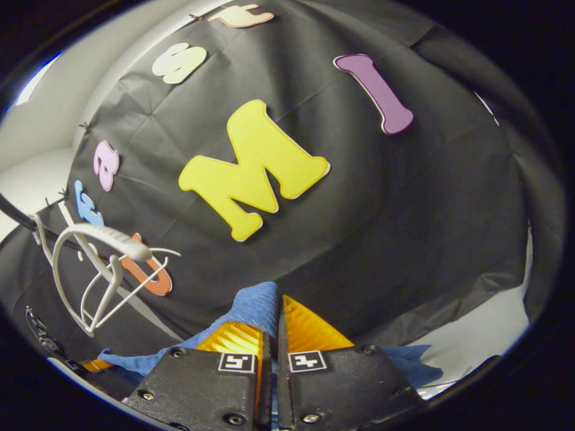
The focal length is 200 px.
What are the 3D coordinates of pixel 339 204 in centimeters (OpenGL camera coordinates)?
(13.0, 3.3, -48.4)

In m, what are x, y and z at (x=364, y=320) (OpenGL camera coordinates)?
(0.309, -0.455, -0.624)

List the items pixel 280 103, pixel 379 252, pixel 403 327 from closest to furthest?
pixel 280 103 < pixel 379 252 < pixel 403 327

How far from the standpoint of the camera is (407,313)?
2.044ft

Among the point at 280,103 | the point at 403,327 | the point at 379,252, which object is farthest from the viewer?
the point at 403,327

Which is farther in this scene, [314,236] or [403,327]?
[403,327]

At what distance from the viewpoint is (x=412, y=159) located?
440 mm

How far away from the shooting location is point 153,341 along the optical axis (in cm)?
55.0

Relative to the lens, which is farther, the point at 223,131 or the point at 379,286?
the point at 379,286

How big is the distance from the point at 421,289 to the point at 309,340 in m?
0.76

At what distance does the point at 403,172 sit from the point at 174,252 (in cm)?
75.0

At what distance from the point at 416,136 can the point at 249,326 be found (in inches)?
23.40

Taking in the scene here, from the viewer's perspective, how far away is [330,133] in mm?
436

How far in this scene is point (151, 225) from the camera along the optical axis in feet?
1.84

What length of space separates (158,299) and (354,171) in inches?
36.44

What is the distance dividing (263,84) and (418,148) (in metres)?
0.46

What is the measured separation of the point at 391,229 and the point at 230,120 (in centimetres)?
55.1

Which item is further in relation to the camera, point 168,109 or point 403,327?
point 403,327

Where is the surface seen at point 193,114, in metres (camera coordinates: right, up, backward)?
(-0.266, 0.338, -0.459)

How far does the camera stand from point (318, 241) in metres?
0.52

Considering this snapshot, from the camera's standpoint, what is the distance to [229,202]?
50.8cm

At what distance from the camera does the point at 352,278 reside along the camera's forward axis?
1.830ft

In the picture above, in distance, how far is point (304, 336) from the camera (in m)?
0.08
